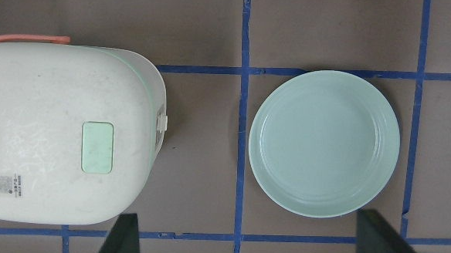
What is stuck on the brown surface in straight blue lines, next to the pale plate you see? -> Tape
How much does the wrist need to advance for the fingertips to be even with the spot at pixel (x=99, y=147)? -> 144 millimeters
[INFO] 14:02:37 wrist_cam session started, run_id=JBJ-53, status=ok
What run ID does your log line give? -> JBJ-53
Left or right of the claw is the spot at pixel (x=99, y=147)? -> left
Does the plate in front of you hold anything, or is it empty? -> The plate is empty.
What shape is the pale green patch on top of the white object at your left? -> A rounded rectangle
